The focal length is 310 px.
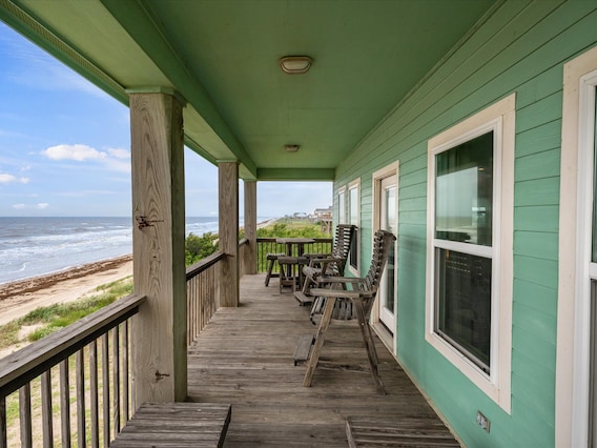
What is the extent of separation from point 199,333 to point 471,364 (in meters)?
2.82

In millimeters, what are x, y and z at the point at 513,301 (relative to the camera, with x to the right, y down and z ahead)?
(1038, 375, 1565)

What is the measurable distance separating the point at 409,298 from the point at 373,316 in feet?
4.34

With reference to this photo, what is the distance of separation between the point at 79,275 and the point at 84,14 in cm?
2056

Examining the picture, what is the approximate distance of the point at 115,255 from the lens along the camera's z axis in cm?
2244

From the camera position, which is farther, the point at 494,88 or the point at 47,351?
the point at 494,88

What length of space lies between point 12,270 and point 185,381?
745 inches

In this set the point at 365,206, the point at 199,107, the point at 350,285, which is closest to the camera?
the point at 199,107

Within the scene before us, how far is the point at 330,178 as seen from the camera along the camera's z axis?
24.7ft

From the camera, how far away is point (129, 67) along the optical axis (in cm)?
175

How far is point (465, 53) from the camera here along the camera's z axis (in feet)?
6.46

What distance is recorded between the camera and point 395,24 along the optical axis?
70.2 inches

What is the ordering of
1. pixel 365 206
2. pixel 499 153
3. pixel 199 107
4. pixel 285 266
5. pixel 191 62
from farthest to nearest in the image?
1. pixel 285 266
2. pixel 365 206
3. pixel 199 107
4. pixel 191 62
5. pixel 499 153

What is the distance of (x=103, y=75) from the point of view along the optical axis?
1.86 meters

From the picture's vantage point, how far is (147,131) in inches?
81.1

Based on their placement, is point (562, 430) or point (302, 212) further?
point (302, 212)

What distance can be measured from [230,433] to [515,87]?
2535mm

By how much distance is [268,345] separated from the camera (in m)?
3.34

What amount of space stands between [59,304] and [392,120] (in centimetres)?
1414

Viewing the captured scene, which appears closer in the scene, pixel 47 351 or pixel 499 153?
pixel 47 351

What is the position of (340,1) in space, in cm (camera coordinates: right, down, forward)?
(21, -112, 158)

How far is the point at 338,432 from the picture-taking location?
204 cm

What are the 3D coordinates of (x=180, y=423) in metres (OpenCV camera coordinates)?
(-0.62, 1.05, 1.61)
